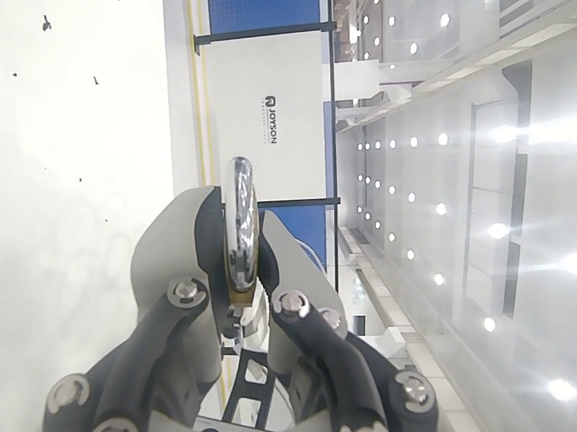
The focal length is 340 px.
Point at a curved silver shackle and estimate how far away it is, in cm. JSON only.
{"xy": [242, 223], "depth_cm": 10.7}
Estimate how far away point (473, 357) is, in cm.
490.1
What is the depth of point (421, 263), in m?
6.102
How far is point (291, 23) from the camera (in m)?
2.671
